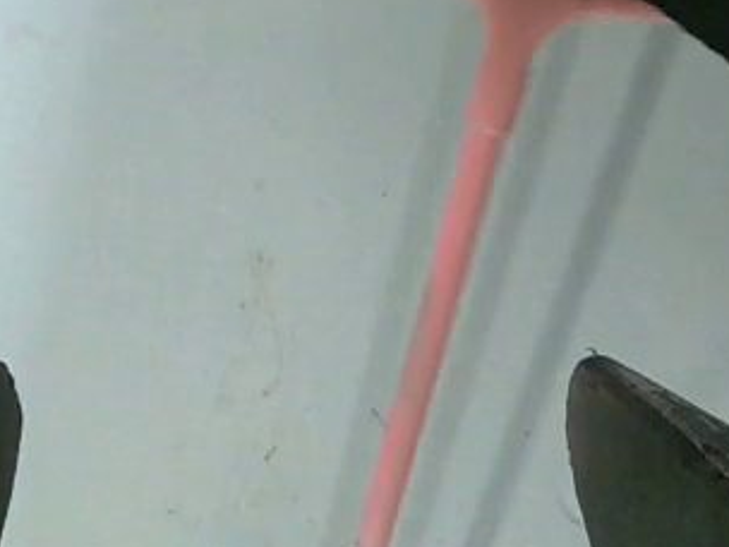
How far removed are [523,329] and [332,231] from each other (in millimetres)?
61

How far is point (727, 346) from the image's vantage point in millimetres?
227

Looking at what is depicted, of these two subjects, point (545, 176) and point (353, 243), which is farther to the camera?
point (353, 243)

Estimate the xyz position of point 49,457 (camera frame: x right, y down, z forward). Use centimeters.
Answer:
(-10.4, 6.1, 33.6)

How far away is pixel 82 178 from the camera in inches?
13.05

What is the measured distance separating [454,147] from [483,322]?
1.75 inches

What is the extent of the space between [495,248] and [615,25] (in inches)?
2.32

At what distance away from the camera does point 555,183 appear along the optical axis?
0.813 ft

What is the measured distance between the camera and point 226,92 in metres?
0.301

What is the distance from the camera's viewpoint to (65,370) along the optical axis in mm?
333

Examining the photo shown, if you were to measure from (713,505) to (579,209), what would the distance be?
152mm

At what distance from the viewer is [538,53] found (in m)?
0.251

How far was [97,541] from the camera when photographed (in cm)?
32.3

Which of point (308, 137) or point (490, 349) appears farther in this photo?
point (308, 137)

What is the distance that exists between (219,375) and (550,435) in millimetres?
101

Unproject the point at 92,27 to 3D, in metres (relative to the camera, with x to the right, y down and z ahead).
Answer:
(-0.090, -0.081, 0.332)

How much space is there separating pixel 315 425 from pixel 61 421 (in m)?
0.101

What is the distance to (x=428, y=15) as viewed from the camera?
0.876 ft

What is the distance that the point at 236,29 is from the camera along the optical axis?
300 mm

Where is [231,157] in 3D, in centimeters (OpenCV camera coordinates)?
(-3.9, -3.4, 30.0)
